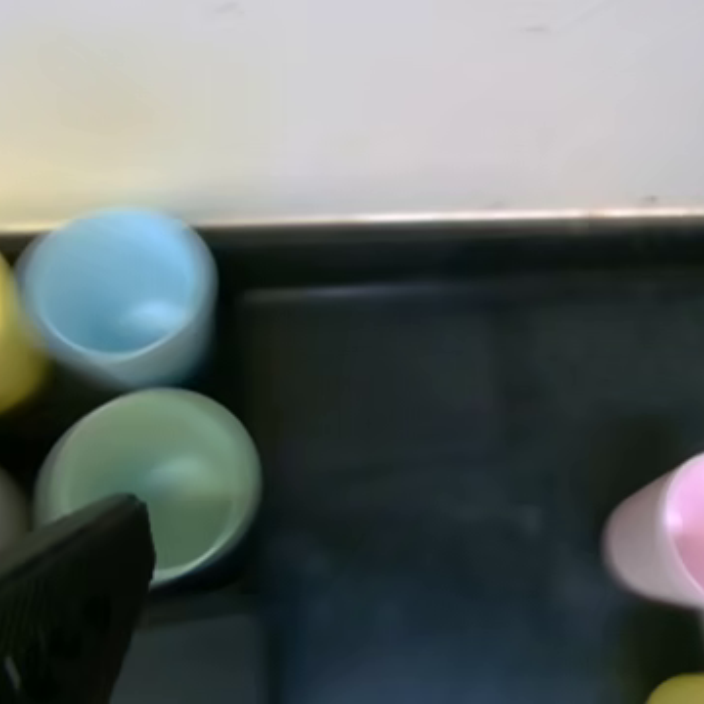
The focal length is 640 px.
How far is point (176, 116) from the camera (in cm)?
24.4
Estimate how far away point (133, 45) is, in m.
0.212
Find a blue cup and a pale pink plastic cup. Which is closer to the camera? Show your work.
Blue cup: at (116, 274), depth ~ 28.7 cm
Pale pink plastic cup: at (687, 525), depth ~ 32.8 cm
Compare the depths: 28.7 < 32.8
Closer to the camera: blue cup
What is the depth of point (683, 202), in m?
0.356
